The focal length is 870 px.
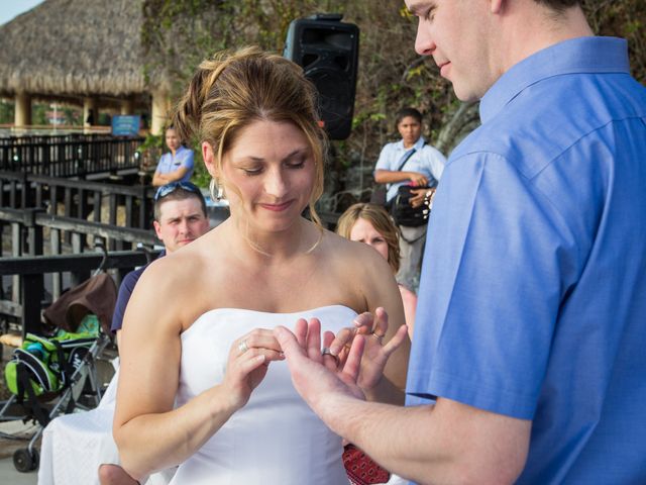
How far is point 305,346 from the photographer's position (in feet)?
4.95

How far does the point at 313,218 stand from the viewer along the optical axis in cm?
238

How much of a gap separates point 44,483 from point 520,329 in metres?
2.79

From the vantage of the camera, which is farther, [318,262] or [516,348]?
[318,262]

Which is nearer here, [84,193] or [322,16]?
[322,16]

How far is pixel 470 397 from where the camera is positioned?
45.6 inches

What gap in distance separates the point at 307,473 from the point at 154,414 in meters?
0.40

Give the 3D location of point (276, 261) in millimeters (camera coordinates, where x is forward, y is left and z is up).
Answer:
(2248, 122, -49)

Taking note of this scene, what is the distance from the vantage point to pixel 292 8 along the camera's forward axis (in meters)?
13.9

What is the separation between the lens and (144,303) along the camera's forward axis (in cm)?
206

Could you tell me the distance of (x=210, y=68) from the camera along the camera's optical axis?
2.23 m

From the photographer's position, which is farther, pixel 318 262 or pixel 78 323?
pixel 78 323

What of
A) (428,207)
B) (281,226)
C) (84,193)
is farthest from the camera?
(84,193)

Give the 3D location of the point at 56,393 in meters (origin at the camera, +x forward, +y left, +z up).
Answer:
(5.05, 1.56, -0.88)

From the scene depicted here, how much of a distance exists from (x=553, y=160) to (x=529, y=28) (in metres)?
0.24

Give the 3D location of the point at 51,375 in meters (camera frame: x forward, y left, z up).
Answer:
(4.93, 1.55, -0.76)

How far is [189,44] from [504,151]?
15542 mm

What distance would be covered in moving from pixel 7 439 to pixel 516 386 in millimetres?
4791

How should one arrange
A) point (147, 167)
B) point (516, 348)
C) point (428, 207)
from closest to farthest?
point (516, 348)
point (428, 207)
point (147, 167)

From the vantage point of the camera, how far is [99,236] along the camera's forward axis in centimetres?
784

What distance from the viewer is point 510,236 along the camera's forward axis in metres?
1.15

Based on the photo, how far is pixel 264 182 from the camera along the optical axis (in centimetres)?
212

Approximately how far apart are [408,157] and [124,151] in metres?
18.7
